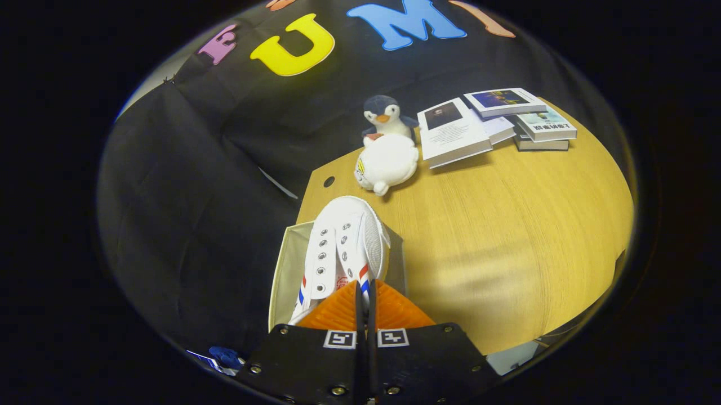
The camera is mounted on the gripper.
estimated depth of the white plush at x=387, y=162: 44 cm
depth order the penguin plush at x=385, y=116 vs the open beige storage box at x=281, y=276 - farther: the penguin plush
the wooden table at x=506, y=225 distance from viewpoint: 28 cm
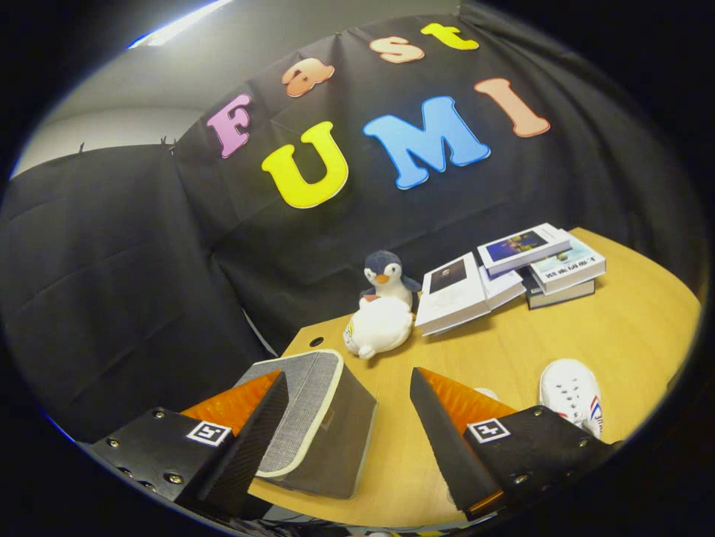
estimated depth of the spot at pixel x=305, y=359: 37 cm
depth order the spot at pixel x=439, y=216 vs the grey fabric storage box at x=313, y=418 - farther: the spot at pixel x=439, y=216
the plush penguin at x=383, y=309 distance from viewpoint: 58 cm
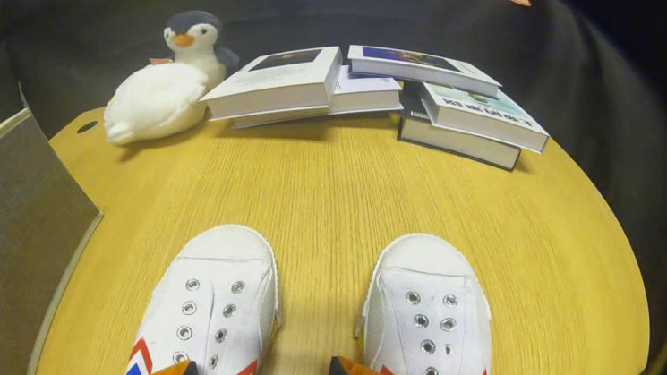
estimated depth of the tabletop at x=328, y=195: 30 cm
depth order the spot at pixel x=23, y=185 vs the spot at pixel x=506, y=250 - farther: the spot at pixel x=506, y=250
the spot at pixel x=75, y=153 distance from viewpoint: 42 cm
